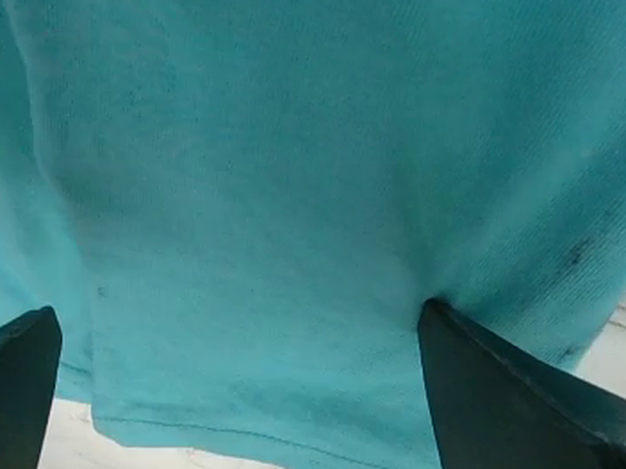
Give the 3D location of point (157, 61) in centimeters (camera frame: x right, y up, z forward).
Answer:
(-2.5, 2.8, 11.1)

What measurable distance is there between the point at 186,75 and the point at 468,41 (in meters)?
0.04

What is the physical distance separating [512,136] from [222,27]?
0.05 metres

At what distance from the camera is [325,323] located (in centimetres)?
15.2

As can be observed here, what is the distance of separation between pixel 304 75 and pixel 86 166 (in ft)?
0.16

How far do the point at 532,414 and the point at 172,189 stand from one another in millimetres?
74

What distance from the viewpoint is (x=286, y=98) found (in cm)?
11.3

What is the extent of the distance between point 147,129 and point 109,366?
0.09m

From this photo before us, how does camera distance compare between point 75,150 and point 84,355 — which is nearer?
point 75,150

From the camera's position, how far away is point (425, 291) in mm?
141

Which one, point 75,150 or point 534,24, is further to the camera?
point 75,150

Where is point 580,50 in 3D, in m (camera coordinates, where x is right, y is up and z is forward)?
(0.036, 0.025, 0.097)

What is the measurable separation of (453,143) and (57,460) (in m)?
0.27

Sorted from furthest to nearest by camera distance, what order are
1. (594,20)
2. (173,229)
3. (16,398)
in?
(173,229) → (16,398) → (594,20)

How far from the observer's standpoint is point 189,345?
0.17 metres

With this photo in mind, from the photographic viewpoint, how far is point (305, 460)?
0.20 metres

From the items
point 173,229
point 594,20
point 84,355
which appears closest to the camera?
point 594,20

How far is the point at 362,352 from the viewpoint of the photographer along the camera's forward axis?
0.16 meters

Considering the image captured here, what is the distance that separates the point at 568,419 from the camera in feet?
0.29

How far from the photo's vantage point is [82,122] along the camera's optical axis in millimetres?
123

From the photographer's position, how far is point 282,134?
11.8 cm

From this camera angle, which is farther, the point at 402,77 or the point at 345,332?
the point at 345,332

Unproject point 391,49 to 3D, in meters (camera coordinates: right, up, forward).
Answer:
(0.011, 0.027, 0.103)
